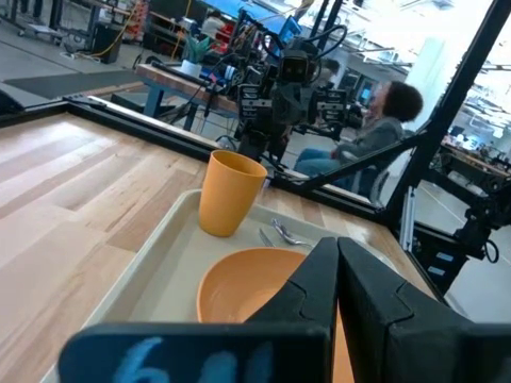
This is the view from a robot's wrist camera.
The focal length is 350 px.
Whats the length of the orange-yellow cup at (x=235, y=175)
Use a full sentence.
The longest measurement of the orange-yellow cup at (x=235, y=175) is around 12cm.
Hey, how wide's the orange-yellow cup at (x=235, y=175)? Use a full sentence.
The real width of the orange-yellow cup at (x=235, y=175) is roughly 7cm.
